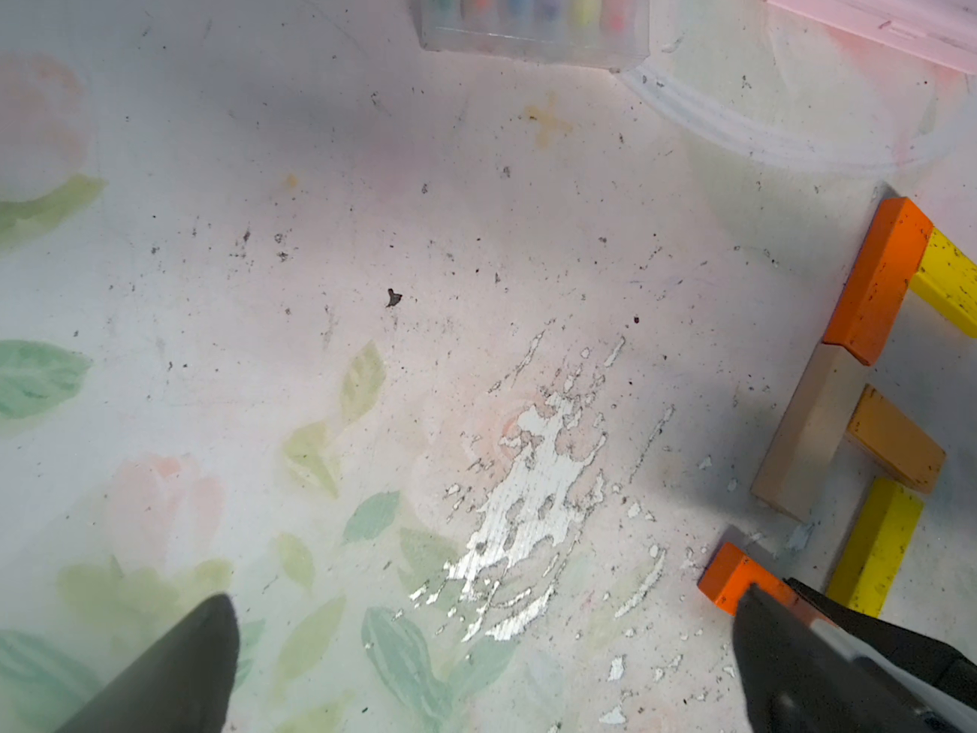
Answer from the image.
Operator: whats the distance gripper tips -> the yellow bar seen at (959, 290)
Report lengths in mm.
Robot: 358mm
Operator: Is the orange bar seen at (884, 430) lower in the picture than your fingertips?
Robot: no
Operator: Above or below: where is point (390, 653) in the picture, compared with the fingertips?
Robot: below
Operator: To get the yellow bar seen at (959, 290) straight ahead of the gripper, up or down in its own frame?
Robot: down
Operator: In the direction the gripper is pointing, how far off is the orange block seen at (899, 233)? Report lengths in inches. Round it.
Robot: 8in
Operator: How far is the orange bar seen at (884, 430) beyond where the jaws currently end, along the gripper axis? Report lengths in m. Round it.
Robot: 0.17m
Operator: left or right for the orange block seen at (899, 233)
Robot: right
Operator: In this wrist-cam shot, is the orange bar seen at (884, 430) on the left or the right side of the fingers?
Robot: right
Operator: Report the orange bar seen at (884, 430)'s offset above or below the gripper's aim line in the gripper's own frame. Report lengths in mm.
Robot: 101mm down
